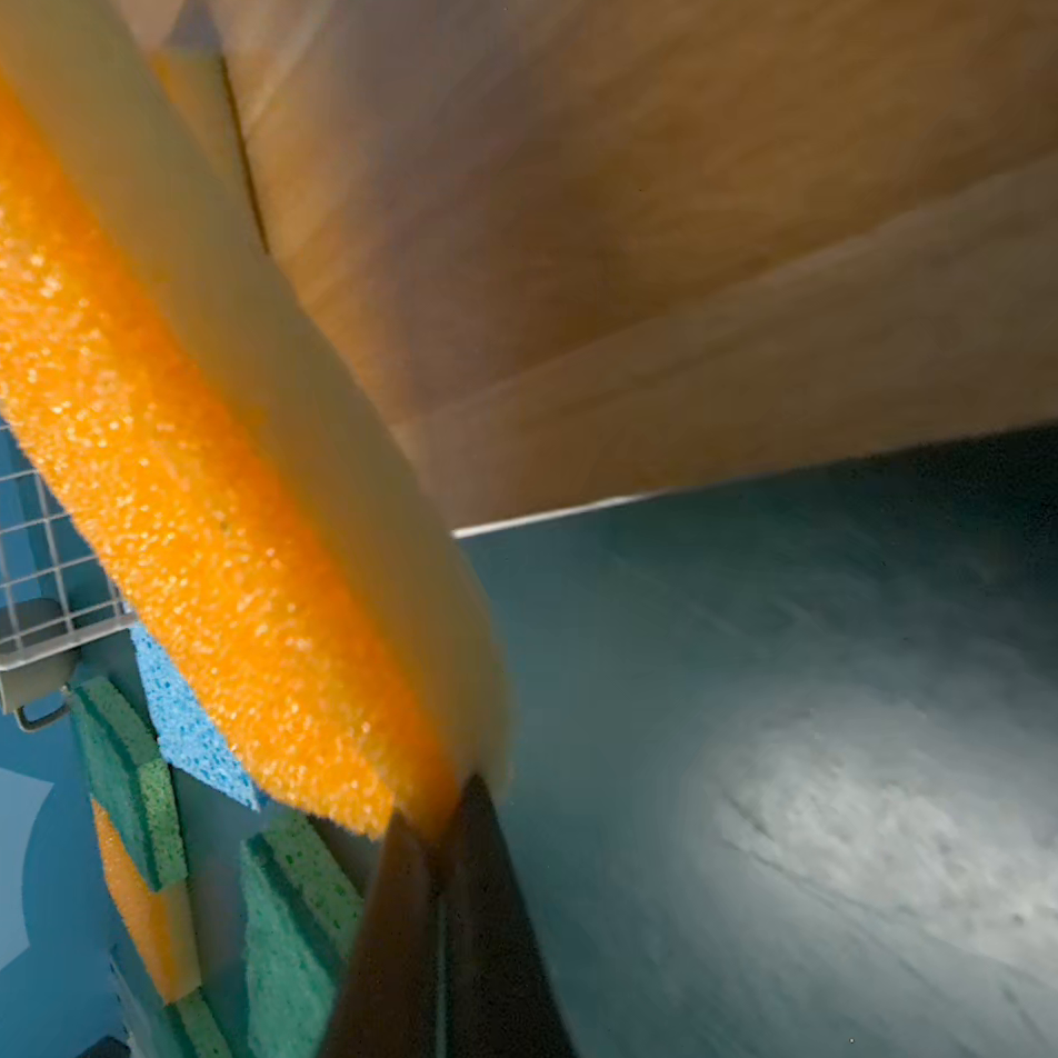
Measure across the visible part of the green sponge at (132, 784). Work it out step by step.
Physical span ≈ 13.1 cm
Endpoints: (82, 681), (178, 880)
Apparent span = √((178 - 82)² + (880 - 681)²) = 221 px
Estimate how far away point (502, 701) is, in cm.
9.2
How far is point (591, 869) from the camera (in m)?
0.150
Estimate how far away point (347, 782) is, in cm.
9.1
